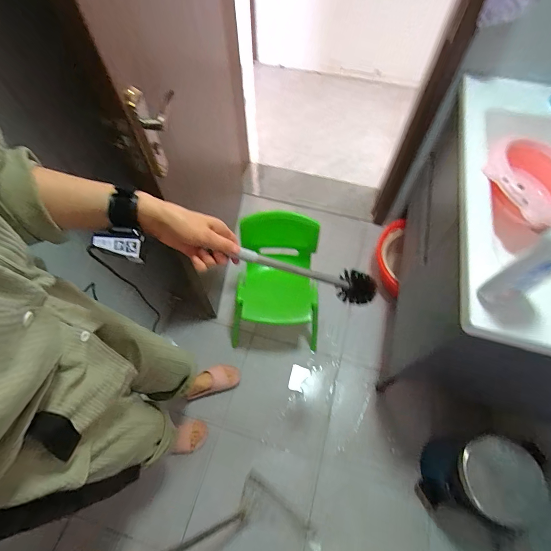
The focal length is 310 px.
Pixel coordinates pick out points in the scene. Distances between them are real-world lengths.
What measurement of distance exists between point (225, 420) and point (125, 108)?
111.5 cm

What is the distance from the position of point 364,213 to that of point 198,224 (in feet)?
4.586

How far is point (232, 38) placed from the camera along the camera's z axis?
1523mm

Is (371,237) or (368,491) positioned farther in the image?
(371,237)

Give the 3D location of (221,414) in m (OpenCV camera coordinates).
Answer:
(-0.216, 0.563, 1.247)

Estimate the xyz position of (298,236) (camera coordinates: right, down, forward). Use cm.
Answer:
(8.4, -14.1, 109.9)

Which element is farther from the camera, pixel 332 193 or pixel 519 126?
pixel 332 193

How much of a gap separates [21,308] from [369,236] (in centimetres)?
150.2

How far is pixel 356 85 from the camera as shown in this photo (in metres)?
2.157

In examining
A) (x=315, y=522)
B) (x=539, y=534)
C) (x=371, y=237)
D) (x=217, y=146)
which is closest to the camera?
(x=539, y=534)

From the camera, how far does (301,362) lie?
52.91 inches

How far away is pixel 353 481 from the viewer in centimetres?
112.4

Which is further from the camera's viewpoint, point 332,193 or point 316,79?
point 316,79

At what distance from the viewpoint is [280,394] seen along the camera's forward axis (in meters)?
1.301

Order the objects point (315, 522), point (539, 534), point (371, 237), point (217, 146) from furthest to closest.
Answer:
point (371, 237) > point (217, 146) > point (315, 522) > point (539, 534)

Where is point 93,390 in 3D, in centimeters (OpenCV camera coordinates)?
(-26.6, 16.8, 45.0)

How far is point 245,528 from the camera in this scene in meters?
1.104

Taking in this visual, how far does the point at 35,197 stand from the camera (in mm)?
366

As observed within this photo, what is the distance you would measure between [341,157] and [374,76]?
712mm

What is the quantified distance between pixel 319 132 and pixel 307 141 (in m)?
0.103

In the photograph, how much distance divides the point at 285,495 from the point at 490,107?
1.457 meters

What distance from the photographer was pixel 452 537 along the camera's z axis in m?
0.987

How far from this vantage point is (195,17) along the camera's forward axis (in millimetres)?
888
